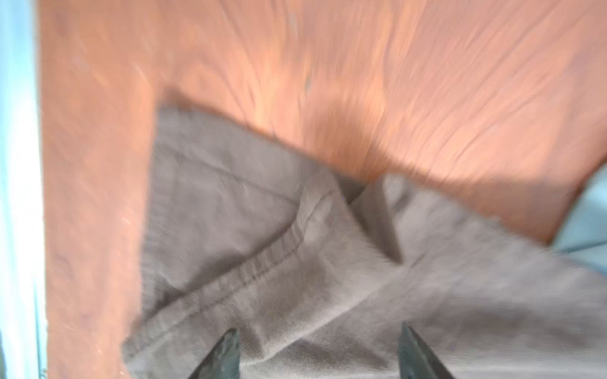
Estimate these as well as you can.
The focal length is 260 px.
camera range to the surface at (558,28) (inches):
5
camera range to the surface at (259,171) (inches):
6
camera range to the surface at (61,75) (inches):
6
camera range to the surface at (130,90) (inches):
6
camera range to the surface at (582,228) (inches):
5
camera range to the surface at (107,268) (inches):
8
